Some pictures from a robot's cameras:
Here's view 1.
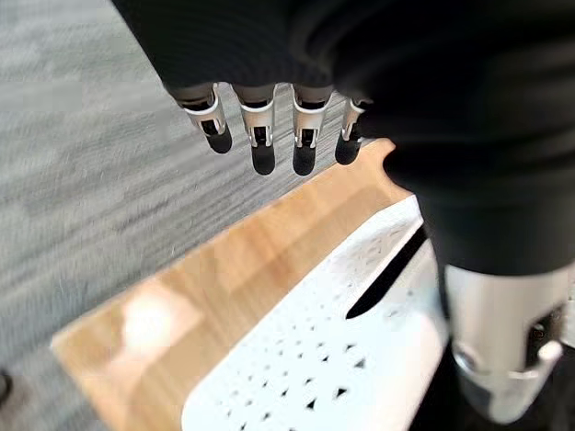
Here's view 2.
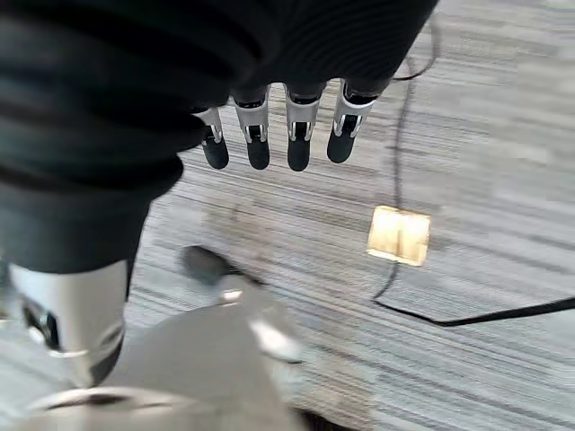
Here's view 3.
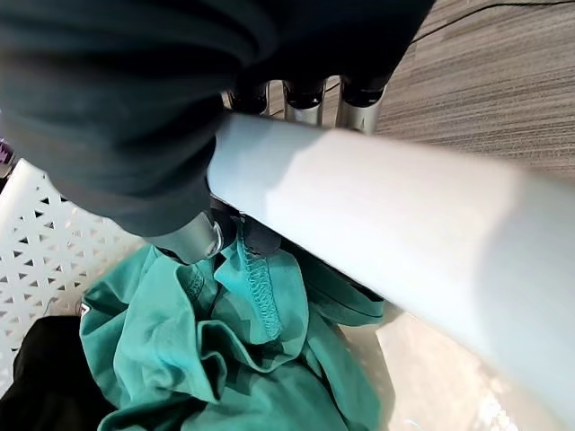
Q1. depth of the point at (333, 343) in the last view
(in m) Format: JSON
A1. {"estimate_m": 0.154}

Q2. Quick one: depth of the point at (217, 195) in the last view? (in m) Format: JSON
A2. {"estimate_m": 0.083}

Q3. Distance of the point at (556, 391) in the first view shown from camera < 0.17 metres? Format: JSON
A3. {"estimate": true}

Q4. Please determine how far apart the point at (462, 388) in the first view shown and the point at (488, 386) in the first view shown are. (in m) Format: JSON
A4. {"estimate_m": 0.007}

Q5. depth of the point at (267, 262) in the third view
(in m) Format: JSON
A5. {"estimate_m": 0.119}

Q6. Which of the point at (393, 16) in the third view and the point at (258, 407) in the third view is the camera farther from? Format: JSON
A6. {"estimate": "point at (258, 407) in the third view"}

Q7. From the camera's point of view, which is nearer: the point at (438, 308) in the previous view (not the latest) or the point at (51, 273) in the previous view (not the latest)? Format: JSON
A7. {"estimate": "point at (51, 273) in the previous view (not the latest)"}

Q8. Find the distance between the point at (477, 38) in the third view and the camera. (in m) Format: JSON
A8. {"estimate_m": 0.674}

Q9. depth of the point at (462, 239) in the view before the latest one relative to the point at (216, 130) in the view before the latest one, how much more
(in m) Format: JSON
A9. {"estimate_m": 0.339}

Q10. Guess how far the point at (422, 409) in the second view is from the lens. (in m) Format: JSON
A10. {"estimate_m": 0.476}

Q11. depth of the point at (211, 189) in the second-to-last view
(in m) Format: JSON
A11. {"estimate_m": 0.569}

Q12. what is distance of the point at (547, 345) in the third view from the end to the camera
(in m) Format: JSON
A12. {"estimate_m": 0.057}

